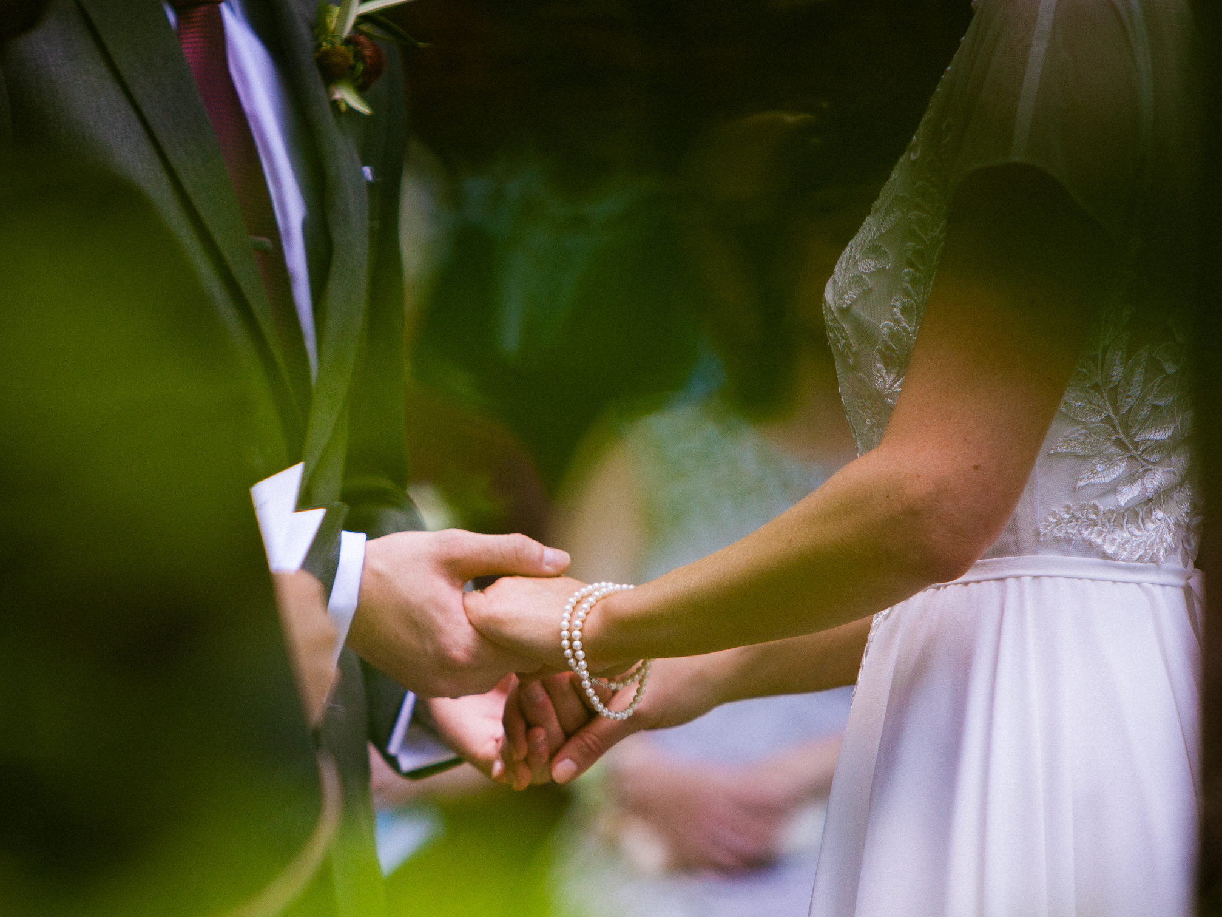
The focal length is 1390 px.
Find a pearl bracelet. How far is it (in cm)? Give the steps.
Position in the image: (578, 651)
Edge pixels: (578, 592), (623, 721)
Apparent span = √((623 - 578)² + (721 - 592)²) = 137 px
Actual span ≈ 7.4 cm
Depth = focal length × actual span / apparent span = 1390 × 7.4 / 137 = 75.1 cm
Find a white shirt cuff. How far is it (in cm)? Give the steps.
Position in the image: (346, 586)
Edge pixels: (337, 659), (355, 534)
Apparent span = √((355 - 337)² + (659 - 534)²) = 126 px
Actual span ≈ 7.0 cm
Depth = focal length × actual span / apparent span = 1390 × 7.0 / 126 = 77.2 cm
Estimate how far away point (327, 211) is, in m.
0.755
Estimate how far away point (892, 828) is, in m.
0.605
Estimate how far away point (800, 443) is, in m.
0.860
